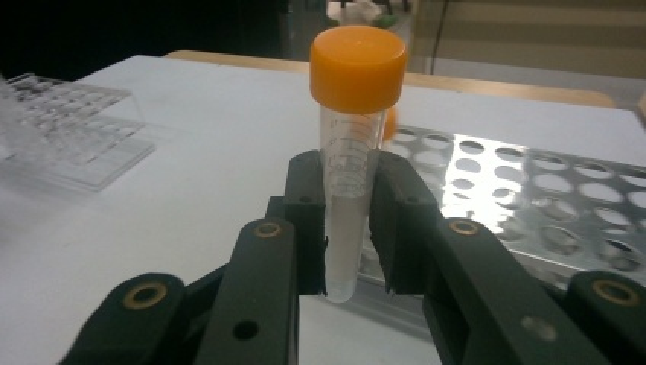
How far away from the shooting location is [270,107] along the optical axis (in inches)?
17.57

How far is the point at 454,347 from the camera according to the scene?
65 millimetres

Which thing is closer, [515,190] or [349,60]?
[349,60]

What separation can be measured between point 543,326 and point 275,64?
25.28 inches

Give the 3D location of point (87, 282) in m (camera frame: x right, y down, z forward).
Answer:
(-0.174, 0.074, 0.244)

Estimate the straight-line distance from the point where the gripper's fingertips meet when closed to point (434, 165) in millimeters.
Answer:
118

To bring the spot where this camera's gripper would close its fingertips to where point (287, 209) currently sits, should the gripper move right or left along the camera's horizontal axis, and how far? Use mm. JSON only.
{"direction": "left", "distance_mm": 17}

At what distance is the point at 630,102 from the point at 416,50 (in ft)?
4.169

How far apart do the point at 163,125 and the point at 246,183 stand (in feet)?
0.583

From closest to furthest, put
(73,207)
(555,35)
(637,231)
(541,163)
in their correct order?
(637,231) < (541,163) < (73,207) < (555,35)

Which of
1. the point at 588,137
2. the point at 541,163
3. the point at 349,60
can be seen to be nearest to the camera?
the point at 349,60

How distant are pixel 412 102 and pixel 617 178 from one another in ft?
0.880

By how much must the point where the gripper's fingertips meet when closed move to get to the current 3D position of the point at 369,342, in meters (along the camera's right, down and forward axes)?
(0.019, 0.090, 0.087)

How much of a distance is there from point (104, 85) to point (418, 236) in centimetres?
61.8

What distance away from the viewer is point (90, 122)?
371 millimetres

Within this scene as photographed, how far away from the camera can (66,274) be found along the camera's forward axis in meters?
0.249

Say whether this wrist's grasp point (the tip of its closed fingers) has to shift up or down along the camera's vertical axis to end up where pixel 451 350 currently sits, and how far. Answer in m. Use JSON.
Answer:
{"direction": "down", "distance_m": 0.027}

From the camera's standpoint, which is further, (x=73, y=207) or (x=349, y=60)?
(x=73, y=207)

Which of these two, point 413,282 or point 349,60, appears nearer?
point 349,60

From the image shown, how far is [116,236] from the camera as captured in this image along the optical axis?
0.908 ft

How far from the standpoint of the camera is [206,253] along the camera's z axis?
0.259m

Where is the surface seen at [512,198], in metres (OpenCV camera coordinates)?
(0.106, 0.009, 0.184)

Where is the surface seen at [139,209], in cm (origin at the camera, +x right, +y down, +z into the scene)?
(-16.8, 2.5, 30.2)

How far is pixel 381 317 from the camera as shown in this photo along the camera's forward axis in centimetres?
21.1

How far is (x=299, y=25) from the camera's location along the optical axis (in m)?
1.730

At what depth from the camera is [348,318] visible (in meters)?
0.211

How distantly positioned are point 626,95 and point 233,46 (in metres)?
2.100
